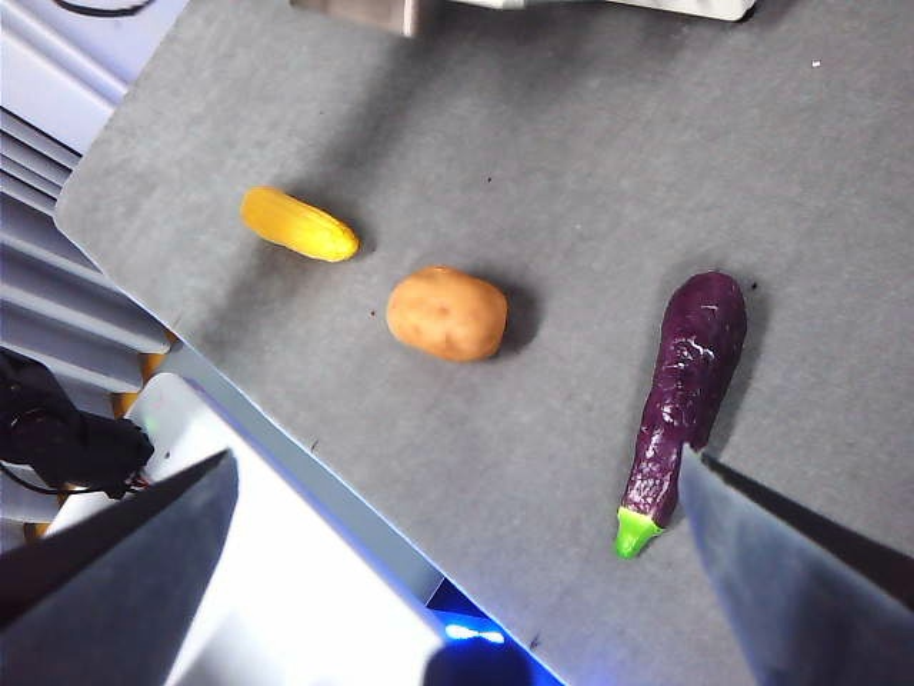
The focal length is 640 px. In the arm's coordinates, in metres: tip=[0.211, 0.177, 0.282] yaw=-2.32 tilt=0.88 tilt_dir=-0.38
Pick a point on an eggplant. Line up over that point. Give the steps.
Eggplant: at (684, 393)
Spot straight below the gripper: (660, 576)
Offset right in the image ≈ 0.030 m
Offset up in the image ≈ 0.089 m
Image right, in the arm's axes = (cos(yaw), sin(yaw)) = (cos(-2.32), sin(-2.32)) = (-0.681, -0.732)
Image up, in the arm's axes = (-sin(yaw), cos(yaw)) = (0.732, -0.681)
Move = offset right · image right + offset up · image up = 0.030 · (-0.681, -0.732) + 0.089 · (0.732, -0.681) = (0.045, -0.083) m
Goal = tip + move = (0.211, 0.177) + (0.045, -0.083) = (0.256, 0.094) m
Length of the move = √(0.045² + (-0.083)²) = 0.094 m
Lined up already (within 0.02 m)? 0.094 ≥ 0.02, so no
